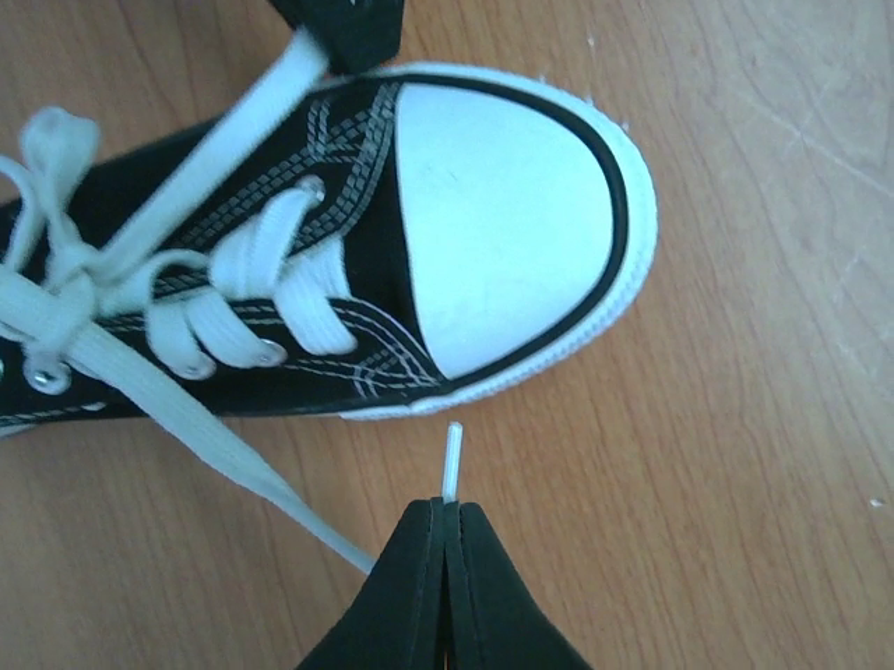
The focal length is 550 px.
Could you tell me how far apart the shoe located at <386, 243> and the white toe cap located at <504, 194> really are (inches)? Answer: 1.1 in
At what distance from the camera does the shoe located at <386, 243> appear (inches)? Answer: 4.8 in
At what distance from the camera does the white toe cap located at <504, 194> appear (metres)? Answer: 0.116 m
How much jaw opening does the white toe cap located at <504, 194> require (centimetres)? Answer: 4.4 cm
